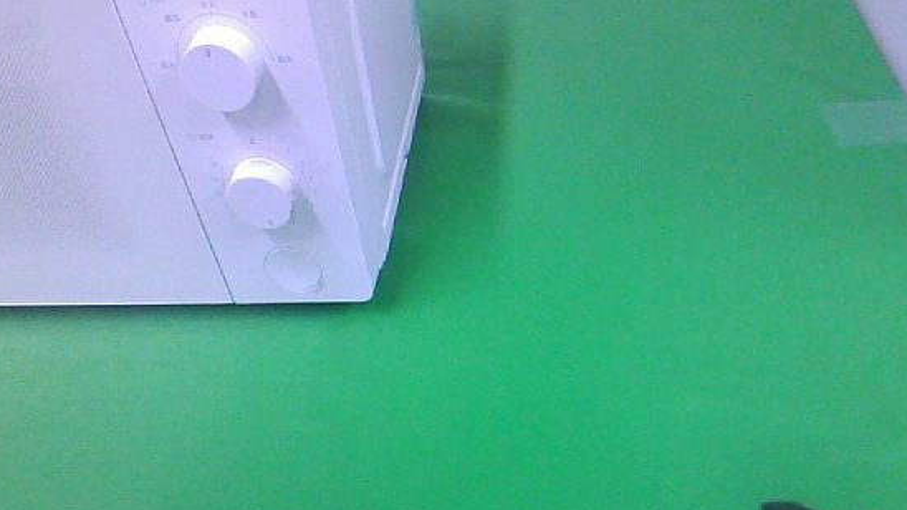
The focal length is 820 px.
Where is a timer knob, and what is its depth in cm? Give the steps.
Location: (220, 65)
Opposite edges: (206, 105), (237, 28)
Apparent size = sqrt((237 - 206)^2 + (105 - 28)^2) = 83 px
True size: about 3.9 cm
Distance from the camera = focal length * true size / apparent size = 820 * 3.9 / 83 = 38.5 cm
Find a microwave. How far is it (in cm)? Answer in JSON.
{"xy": [169, 144], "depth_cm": 44.9}
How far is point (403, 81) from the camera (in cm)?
60.8
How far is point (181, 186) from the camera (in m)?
0.47
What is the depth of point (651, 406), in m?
0.47
